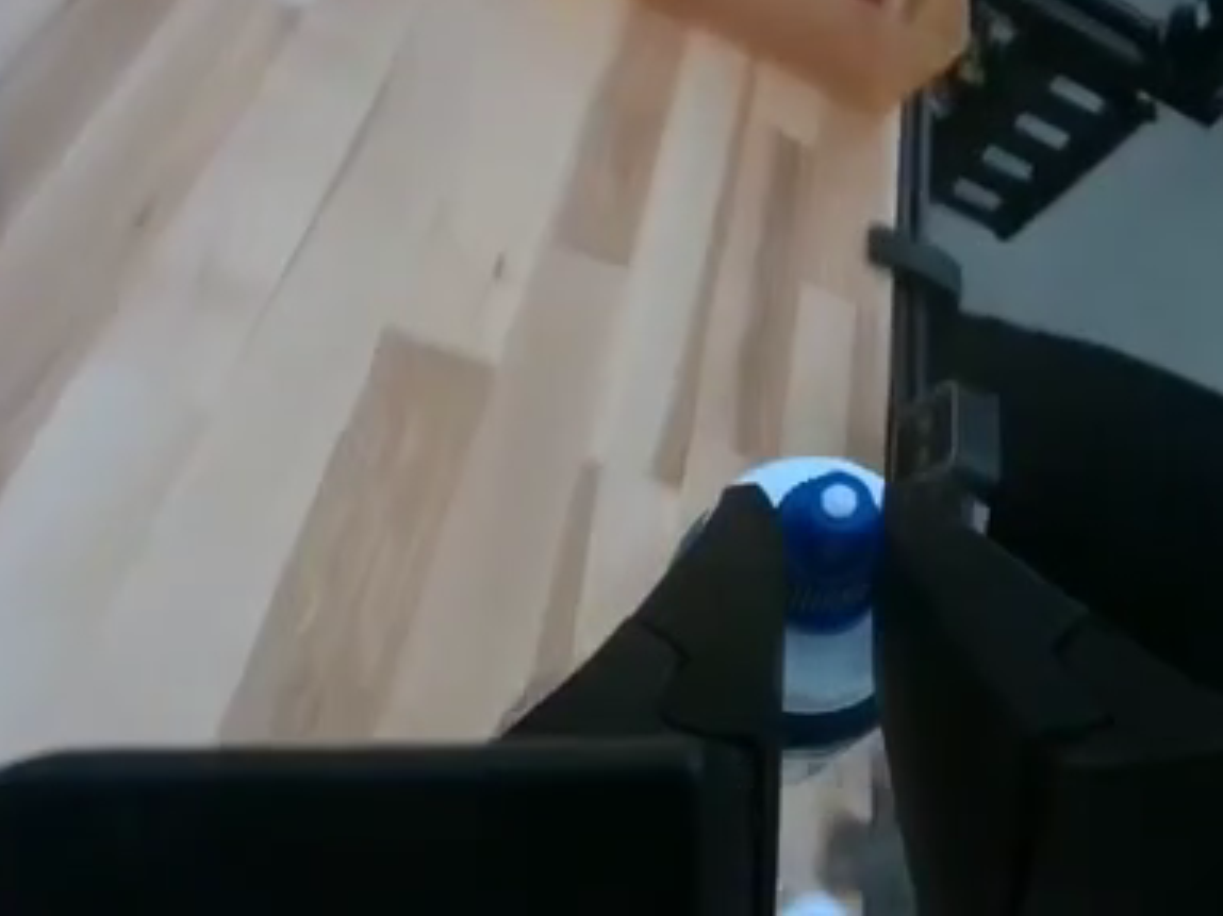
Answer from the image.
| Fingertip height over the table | 0.280 m |
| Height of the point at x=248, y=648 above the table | 0.000 m |
